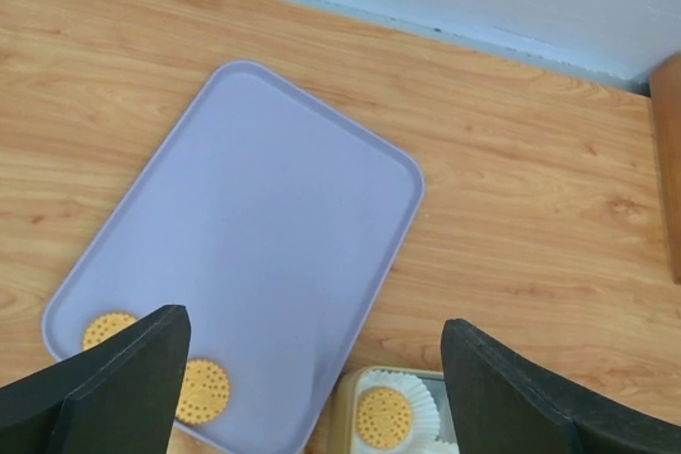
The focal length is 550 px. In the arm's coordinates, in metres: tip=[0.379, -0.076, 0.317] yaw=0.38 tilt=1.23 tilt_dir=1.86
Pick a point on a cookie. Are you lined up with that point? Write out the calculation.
Cookie: at (206, 383)
Where the gripper would land, going straight down: (220, 405)
Offset right in the image ≈ -0.011 m
Offset up in the image ≈ 0.015 m
Image right, in the arm's axes = (cos(yaw), sin(yaw)) = (cos(0.38), sin(0.38)) = (0.929, 0.371)
Image up, in the arm's axes = (-sin(yaw), cos(yaw)) = (-0.371, 0.929)
Move = offset right * image right + offset up * image up = -0.011 * (0.929, 0.371) + 0.015 * (-0.371, 0.929) = (-0.016, 0.010) m
New position = tip + move = (0.379, -0.076) + (-0.016, 0.010) = (0.363, -0.066) m
Distance to move = sqrt((-0.016)^2 + 0.010^2) = 0.019 m
Lined up (within 0.02 m)? 0.019 < 0.02, so yes
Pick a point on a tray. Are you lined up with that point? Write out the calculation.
Tray: at (252, 234)
Where the gripper would land, going straight down: (220, 405)
Offset right in the image ≈ 0.016 m
Offset up in the image ≈ 0.141 m
Image right, in the arm's axes = (cos(yaw), sin(yaw)) = (cos(0.38), sin(0.38)) = (0.929, 0.371)
Image up, in the arm's axes = (-sin(yaw), cos(yaw)) = (-0.371, 0.929)
Move = offset right * image right + offset up * image up = 0.016 * (0.929, 0.371) + 0.141 * (-0.371, 0.929) = (-0.037, 0.137) m
New position = tip + move = (0.379, -0.076) + (-0.037, 0.137) = (0.342, 0.061) m
Distance to move = sqrt((-0.037)^2 + 0.137^2) = 0.142 m
Lined up (within 0.02 m)? 0.142 >= 0.02, so no
